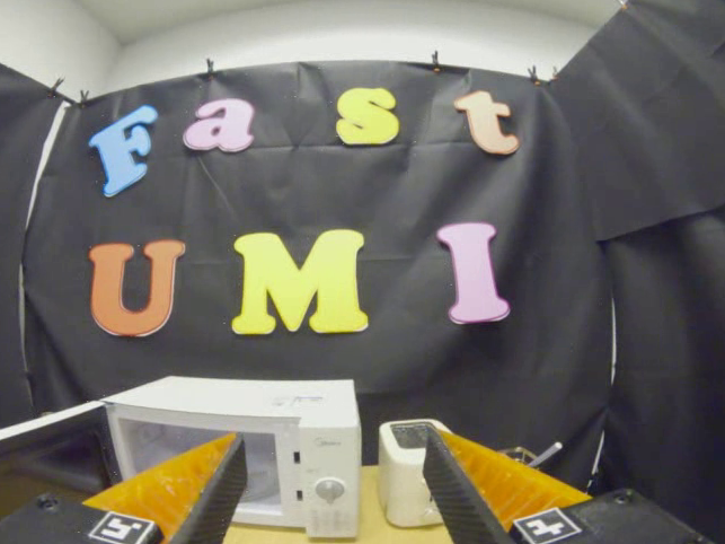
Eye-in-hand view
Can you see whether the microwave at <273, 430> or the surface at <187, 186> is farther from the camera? the surface at <187, 186>
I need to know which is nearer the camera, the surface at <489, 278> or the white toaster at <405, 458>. the white toaster at <405, 458>
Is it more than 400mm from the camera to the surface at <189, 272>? yes
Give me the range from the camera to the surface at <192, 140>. 986mm
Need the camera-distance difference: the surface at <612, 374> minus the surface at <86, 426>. 464mm
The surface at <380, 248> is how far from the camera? 973mm
